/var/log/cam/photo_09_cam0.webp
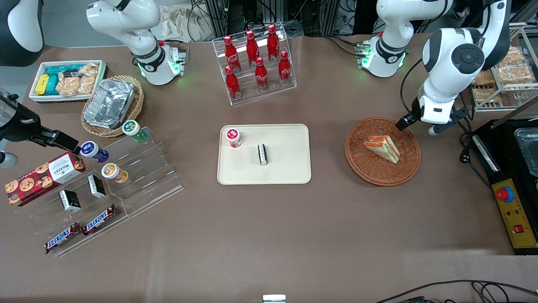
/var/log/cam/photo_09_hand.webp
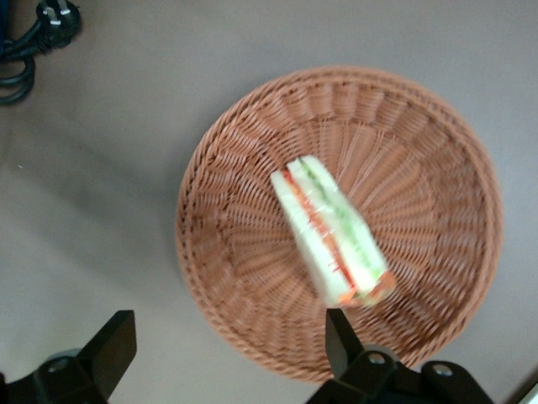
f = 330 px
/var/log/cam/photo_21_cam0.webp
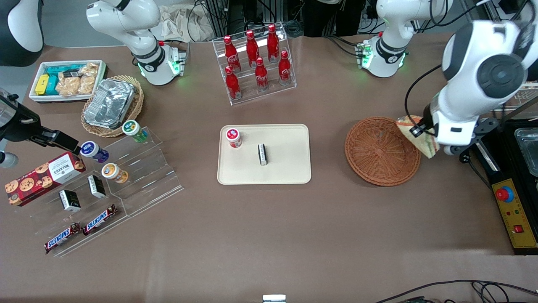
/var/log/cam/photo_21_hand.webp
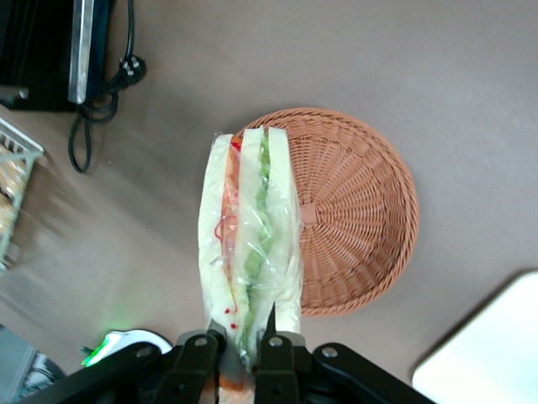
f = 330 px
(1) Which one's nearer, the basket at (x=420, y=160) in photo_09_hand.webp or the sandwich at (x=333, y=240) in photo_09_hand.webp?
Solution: the sandwich
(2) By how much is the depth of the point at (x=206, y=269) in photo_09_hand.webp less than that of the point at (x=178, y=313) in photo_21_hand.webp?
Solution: 28.7 centimetres
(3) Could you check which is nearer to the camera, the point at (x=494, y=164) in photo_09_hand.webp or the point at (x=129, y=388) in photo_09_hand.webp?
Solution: the point at (x=494, y=164) in photo_09_hand.webp
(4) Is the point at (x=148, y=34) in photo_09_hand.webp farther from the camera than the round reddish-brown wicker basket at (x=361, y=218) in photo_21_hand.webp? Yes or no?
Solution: no
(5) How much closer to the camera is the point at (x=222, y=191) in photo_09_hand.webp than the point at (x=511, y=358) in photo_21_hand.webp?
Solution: 14.0 centimetres
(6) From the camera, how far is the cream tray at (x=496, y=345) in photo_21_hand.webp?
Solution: 47.0 centimetres
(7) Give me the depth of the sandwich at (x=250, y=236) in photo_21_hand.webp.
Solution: 14.4 centimetres
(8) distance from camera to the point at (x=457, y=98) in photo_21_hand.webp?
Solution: 40.5 centimetres
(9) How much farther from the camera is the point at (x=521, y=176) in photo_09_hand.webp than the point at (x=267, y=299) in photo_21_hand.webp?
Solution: 18.4 centimetres
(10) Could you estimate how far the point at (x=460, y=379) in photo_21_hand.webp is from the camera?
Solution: 49.7 centimetres
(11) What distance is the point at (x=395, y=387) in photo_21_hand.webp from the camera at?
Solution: 9.1 centimetres
